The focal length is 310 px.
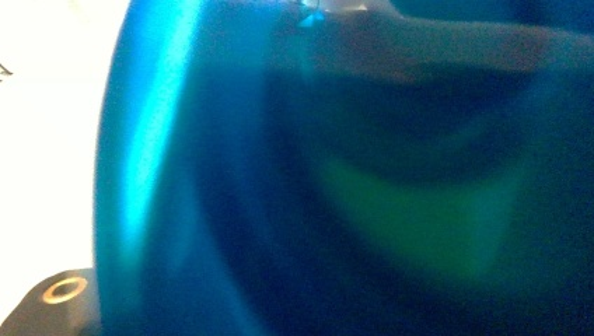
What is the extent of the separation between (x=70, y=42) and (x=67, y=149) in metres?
0.120

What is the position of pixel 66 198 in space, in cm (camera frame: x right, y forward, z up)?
(-18.3, 23.9, -2.4)

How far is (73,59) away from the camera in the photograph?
290mm

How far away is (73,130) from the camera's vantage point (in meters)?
0.261

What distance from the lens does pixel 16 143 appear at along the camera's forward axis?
0.261 meters

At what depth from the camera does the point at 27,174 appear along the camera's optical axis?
0.249 meters

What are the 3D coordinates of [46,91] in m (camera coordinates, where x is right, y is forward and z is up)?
(-0.231, 0.278, 0.071)

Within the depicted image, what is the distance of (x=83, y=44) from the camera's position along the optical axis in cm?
29.5

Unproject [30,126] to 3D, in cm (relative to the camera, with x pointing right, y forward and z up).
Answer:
(-23.6, 26.6, 3.7)

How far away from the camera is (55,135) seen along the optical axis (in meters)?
0.261

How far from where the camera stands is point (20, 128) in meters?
0.266

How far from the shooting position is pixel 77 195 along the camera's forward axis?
23.9 cm

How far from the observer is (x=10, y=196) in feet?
0.799
